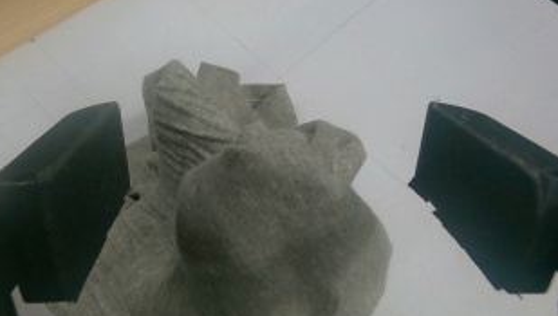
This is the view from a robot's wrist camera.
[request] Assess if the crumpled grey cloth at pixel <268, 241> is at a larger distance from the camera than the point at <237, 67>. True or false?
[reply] False
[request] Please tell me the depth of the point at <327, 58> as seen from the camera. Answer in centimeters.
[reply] 32.8 cm
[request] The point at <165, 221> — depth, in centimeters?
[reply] 18.4 cm
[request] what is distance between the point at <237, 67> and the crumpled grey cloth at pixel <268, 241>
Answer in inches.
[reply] 9.2 in
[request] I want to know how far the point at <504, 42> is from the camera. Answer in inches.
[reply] 14.6 in
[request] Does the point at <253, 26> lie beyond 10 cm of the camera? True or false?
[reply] True
